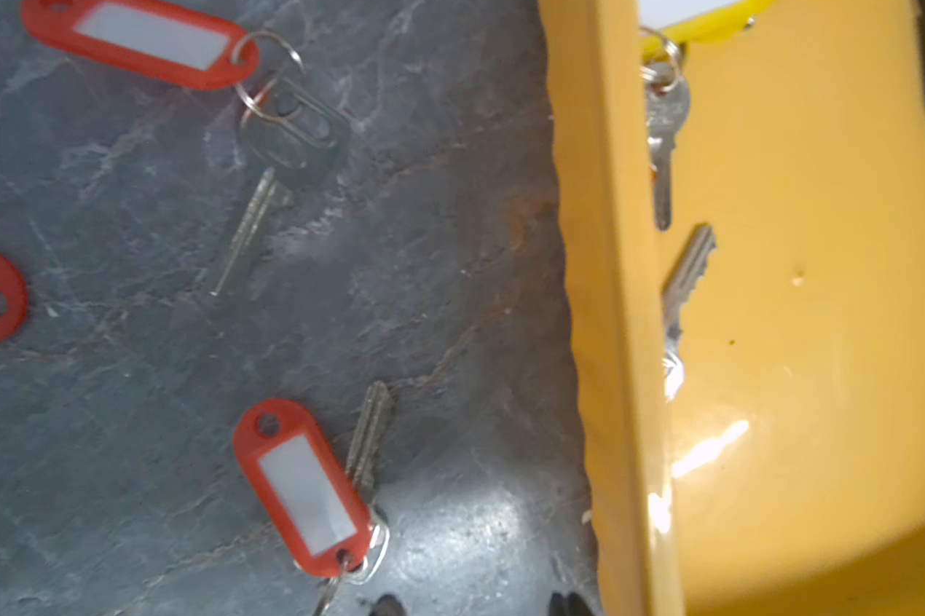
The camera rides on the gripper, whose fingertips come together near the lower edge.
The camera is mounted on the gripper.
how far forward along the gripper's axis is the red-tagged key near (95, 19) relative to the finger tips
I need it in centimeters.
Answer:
~6cm
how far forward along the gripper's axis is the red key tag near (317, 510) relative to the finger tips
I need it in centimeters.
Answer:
~3cm
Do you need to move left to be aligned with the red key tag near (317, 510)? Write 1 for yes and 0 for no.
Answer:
1
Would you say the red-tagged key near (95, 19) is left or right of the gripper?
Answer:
left
